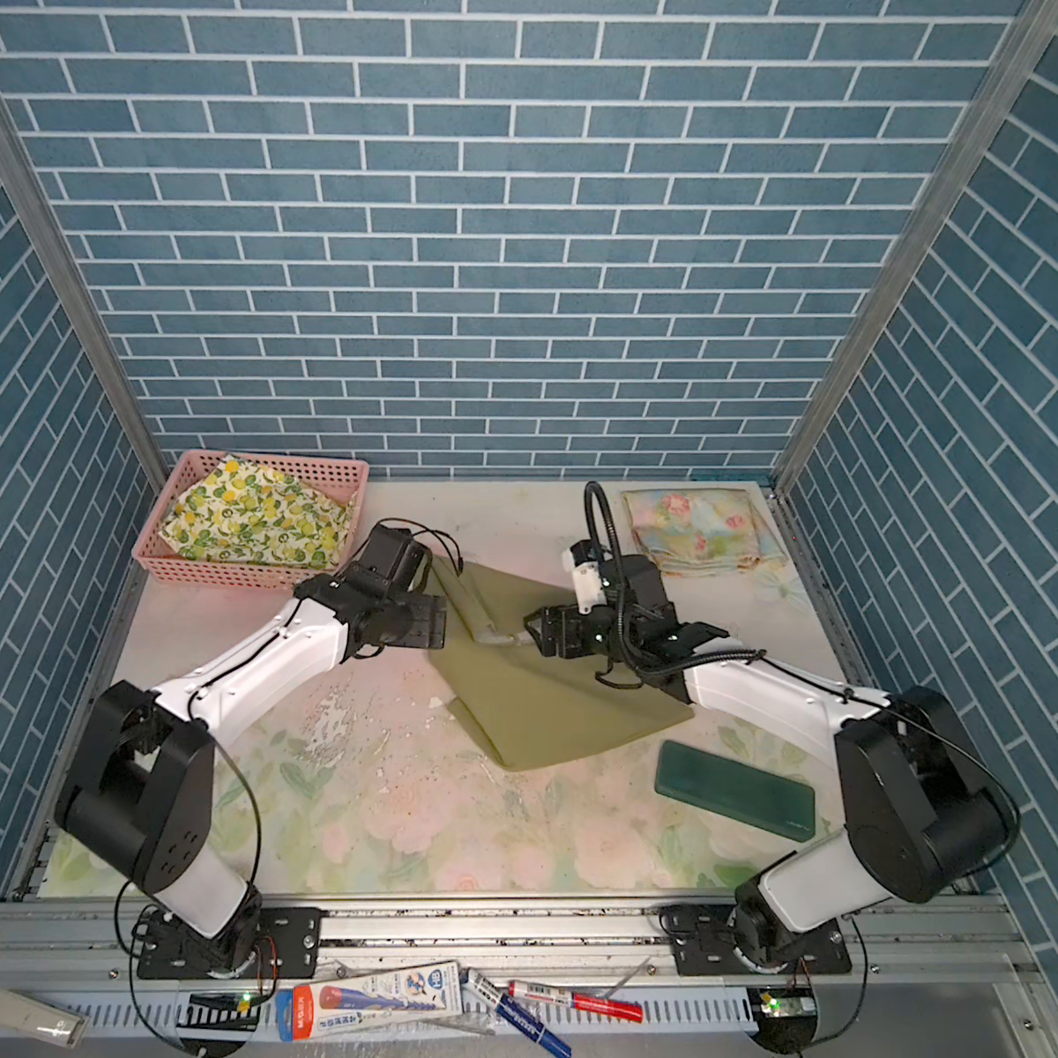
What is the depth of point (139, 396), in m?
1.123
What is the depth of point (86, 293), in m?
0.974
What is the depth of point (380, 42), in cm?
74.2
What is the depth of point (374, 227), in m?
0.912
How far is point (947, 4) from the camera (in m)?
0.727
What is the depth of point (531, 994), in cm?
71.1
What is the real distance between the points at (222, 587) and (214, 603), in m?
0.029
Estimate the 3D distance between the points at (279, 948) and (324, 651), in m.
0.402
